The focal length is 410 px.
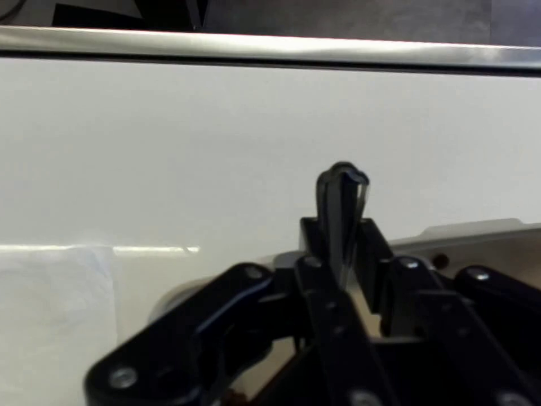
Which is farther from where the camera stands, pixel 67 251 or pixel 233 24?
pixel 233 24

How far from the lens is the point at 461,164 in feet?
0.939

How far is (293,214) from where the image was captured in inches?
10.83

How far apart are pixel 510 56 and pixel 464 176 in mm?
119

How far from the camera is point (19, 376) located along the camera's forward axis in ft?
0.838

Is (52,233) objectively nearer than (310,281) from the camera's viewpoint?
No

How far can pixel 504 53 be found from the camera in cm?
32.8

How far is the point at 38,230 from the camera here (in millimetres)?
260

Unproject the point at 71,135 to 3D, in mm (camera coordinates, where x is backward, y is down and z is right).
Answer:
(-263, -44, -128)

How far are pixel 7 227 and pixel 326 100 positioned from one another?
0.222m

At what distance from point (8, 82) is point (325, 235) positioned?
0.235 m

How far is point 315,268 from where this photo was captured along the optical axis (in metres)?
0.125

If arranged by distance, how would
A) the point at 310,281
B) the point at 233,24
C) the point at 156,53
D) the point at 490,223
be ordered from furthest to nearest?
the point at 233,24 → the point at 156,53 → the point at 490,223 → the point at 310,281

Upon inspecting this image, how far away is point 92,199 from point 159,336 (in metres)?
0.195

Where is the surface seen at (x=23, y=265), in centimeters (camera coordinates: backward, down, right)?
(-25.8, 3.9, -15.6)

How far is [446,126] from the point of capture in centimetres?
28.6

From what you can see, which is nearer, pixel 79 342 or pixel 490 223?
pixel 490 223

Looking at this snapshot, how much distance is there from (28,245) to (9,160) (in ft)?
0.180

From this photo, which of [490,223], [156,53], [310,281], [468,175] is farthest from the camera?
[156,53]

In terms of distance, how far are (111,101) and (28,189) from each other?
7.7cm

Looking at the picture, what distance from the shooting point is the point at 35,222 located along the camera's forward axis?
10.24 inches

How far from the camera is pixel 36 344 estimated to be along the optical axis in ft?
0.841

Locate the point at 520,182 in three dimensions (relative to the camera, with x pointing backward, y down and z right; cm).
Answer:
(-29.0, -1.4, 17.2)
